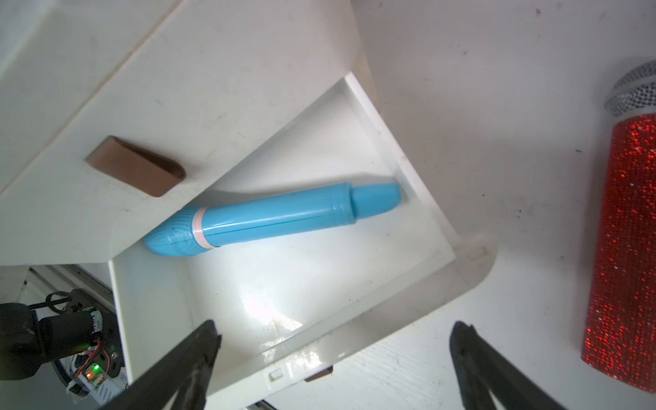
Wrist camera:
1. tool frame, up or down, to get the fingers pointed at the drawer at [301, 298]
Move down.
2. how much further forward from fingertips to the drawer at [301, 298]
The drawer at [301, 298] is 8.2 cm ahead.
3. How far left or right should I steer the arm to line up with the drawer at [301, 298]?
It comes to 2.6 cm left.
